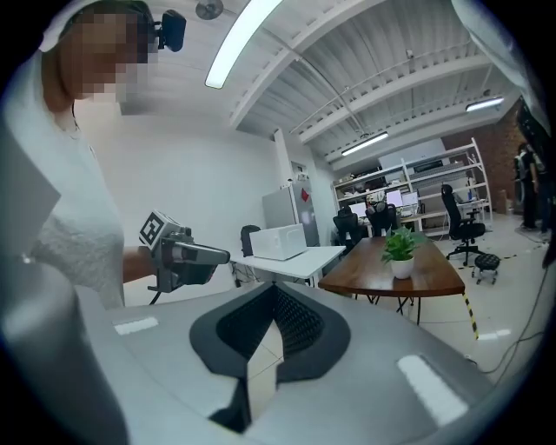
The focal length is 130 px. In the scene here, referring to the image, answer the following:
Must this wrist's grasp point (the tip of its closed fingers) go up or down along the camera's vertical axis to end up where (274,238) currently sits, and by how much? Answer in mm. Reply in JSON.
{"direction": "down", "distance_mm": 95}

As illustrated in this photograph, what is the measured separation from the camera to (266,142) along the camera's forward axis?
2.29 m

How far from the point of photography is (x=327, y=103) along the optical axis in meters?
1.69

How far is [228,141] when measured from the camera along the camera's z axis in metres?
1.80

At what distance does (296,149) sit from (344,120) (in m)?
1.23

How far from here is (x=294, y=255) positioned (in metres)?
1.06

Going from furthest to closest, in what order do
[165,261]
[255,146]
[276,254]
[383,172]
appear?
[383,172]
[255,146]
[276,254]
[165,261]

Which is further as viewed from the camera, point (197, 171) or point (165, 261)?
point (197, 171)

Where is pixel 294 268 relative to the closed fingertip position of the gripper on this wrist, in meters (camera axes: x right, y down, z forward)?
(0.122, 0.249, 0.660)

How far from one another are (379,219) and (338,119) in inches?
73.96

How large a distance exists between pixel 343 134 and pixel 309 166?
52.37 inches

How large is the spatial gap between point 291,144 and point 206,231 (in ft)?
7.26

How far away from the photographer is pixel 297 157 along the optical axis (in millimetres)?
2449

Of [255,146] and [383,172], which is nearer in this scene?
[255,146]

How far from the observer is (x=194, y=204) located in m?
1.39

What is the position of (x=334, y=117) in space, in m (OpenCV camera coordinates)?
(1.086, -1.870, 1.955)

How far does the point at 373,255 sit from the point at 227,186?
1.74m

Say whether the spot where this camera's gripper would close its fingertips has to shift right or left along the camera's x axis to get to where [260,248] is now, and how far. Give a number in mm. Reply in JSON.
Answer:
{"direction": "left", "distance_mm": 134}

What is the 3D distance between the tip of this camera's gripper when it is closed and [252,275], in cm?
169.3

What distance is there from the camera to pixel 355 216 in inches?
91.44

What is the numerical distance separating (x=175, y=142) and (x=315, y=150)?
335.6 cm

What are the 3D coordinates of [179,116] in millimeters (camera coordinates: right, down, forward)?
(-1374, -1459, 1338)

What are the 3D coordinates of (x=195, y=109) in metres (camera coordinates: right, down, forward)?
(-1.187, -1.624, 1.439)

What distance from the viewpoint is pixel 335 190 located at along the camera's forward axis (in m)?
3.54

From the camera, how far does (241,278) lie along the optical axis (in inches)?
60.91

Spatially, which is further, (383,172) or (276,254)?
(383,172)

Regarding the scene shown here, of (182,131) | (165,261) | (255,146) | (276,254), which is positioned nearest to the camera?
(165,261)
